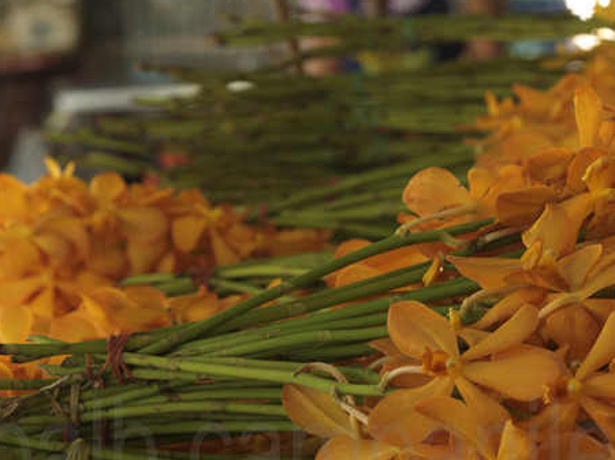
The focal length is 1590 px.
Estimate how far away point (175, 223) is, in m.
0.700
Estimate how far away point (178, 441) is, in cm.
55.4
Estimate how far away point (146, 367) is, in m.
0.539
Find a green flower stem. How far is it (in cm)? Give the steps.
Location: (291, 287)
Edge pixels: (142, 351), (487, 220)
Span in pixels = √((487 - 142)² + (351 - 220)²) = 369 px
Physical span ≈ 12.3 cm
Depth = focal length × physical span / span in pixels = 1590 × 12.3 / 369 = 53.0 cm
